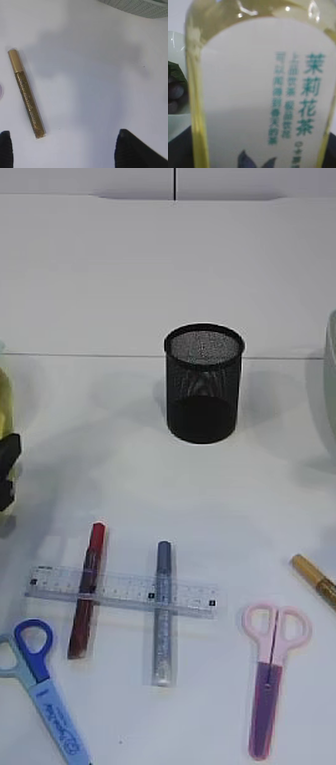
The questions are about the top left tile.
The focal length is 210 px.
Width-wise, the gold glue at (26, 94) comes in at 0.015 m.
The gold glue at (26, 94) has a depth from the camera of 0.285 m.
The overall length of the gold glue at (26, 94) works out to 0.130 m.
